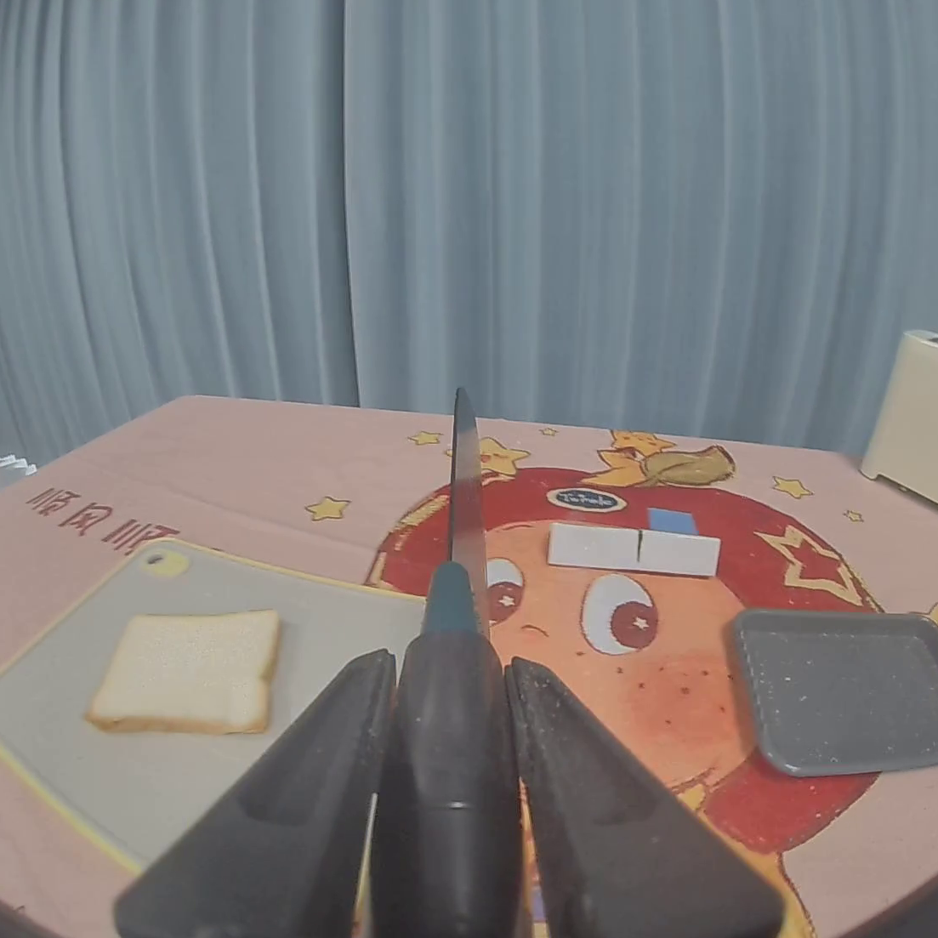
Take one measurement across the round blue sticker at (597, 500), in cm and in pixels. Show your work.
Physical size: about 7.1 cm
Endpoints: (546, 495), (626, 503)
Size in the image = sqrt((626 - 546)^2 + (503 - 495)^2) = 80 px
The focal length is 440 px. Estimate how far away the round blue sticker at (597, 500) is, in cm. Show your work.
Depth = focal length * physical size / size in the image = 440 * 7.1 / 80 = 39.0 cm
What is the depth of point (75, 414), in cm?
163.8
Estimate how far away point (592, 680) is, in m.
0.210
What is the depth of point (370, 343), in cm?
105.3
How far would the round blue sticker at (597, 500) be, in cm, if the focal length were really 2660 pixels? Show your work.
Depth = focal length * physical size / size in the image = 2660 * 7.1 / 80 = 236.1 cm
